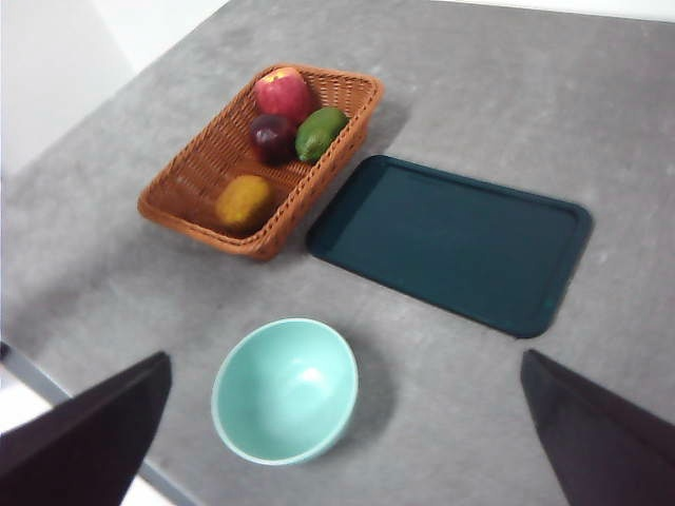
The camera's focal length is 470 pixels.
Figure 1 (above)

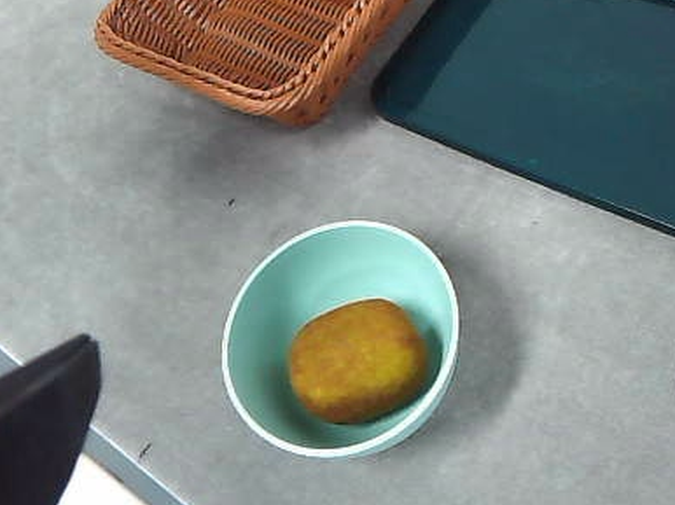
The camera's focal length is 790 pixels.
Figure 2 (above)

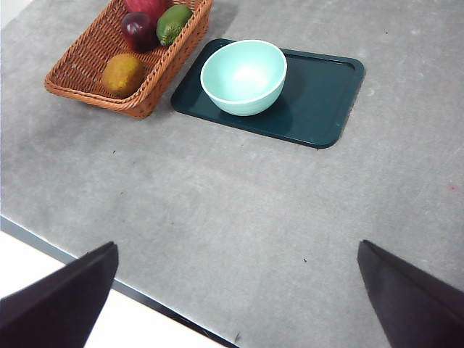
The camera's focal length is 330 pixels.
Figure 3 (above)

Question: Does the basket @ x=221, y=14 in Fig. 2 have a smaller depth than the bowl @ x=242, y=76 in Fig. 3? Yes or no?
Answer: No.

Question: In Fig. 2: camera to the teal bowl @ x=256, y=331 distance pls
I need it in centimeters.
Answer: 41.3cm.

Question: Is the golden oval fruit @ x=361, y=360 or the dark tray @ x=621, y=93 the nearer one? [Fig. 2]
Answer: The golden oval fruit.

